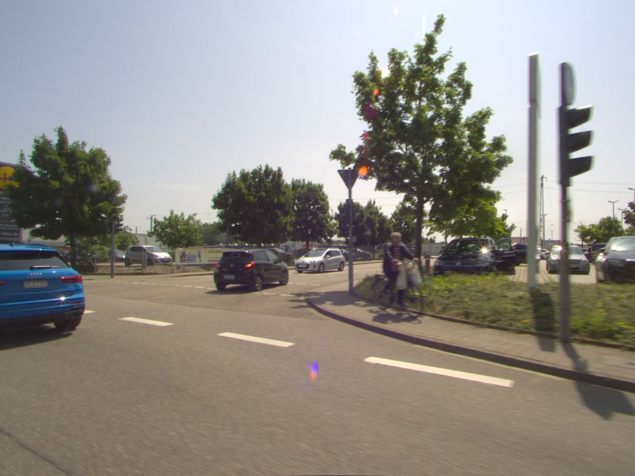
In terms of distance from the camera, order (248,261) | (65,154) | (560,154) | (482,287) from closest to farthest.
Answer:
(560,154) → (482,287) → (248,261) → (65,154)

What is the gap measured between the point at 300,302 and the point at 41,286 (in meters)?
5.99

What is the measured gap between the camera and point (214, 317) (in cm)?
850

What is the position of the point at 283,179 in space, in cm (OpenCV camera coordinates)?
(-286, -480, 3371)

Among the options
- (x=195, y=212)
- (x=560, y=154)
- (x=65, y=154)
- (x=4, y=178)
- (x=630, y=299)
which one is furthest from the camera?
(x=195, y=212)

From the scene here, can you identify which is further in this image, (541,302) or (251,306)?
(251,306)

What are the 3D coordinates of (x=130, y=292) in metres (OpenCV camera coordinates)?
(-6.23, 1.77, 13.29)

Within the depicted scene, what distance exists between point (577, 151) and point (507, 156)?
10.0 meters

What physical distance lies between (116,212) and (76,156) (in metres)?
4.06

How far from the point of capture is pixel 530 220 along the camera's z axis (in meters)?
8.18

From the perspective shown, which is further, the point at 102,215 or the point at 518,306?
the point at 102,215

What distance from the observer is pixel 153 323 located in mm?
7924

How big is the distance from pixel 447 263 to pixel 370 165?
16.0 ft

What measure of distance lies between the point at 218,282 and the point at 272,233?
18.9 metres

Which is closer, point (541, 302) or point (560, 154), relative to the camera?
point (560, 154)

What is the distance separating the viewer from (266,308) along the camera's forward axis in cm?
986

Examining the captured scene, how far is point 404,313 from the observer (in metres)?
8.15

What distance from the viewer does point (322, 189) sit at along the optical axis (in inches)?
1646

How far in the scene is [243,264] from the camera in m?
13.4

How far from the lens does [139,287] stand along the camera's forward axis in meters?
14.8

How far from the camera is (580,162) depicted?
17.5 feet

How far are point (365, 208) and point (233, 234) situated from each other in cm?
2343

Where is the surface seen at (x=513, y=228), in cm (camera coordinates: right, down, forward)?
(2708, -126, 5272)
